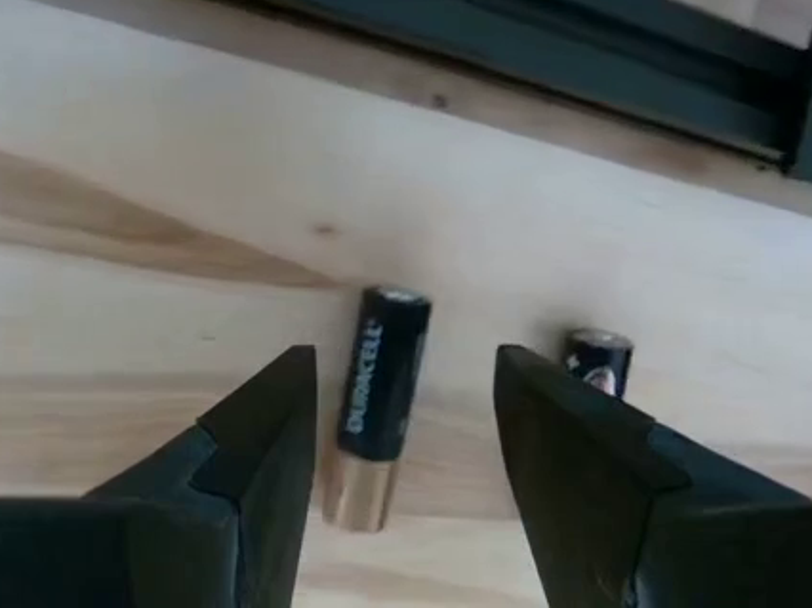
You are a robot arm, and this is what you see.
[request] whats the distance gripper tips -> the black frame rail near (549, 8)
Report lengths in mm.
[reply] roughly 70mm
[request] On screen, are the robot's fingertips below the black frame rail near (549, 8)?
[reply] Yes.
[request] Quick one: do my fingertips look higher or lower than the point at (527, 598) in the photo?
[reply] Higher.
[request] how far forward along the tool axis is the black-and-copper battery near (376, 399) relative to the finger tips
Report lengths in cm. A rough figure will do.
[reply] 1cm.
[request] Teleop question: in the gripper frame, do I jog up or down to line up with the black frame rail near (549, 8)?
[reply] Up.
